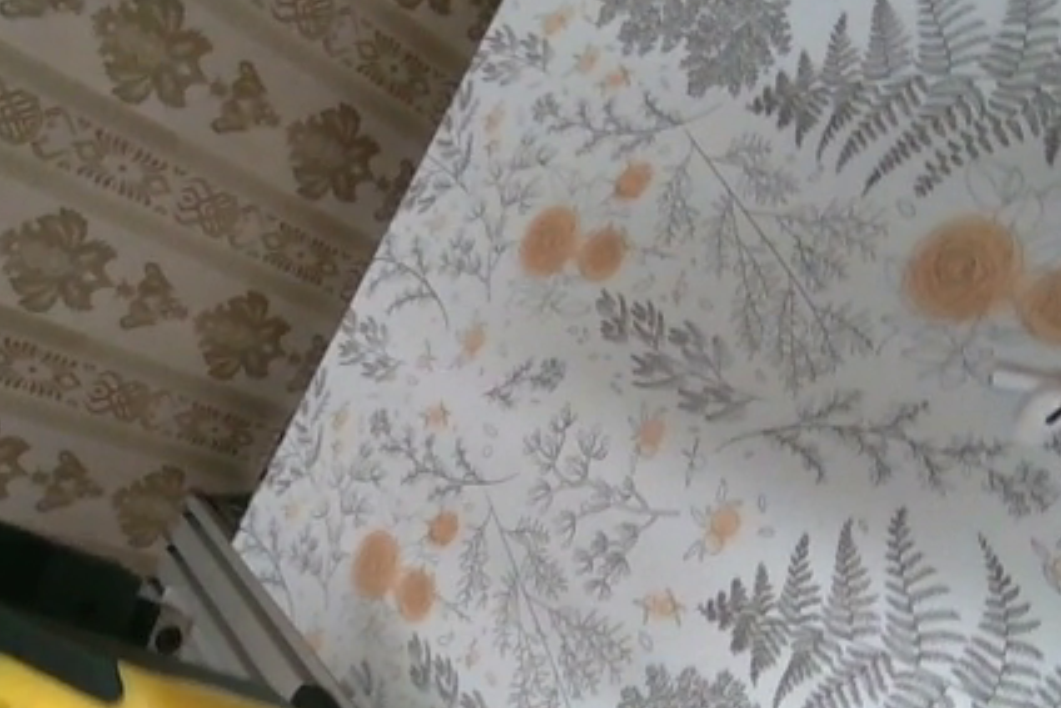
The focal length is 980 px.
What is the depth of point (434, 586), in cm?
52.1
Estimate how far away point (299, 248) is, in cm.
69.2
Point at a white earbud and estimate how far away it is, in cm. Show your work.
Pixel: (1054, 401)
Opposite edges: (1037, 371), (1037, 444)
Span in the image = 444 - 371 = 73 px
True span ≈ 2.5 cm
Distance = focal length × true span / span in the image = 980 × 2.5 / 73 = 33.6 cm
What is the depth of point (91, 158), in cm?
59.3
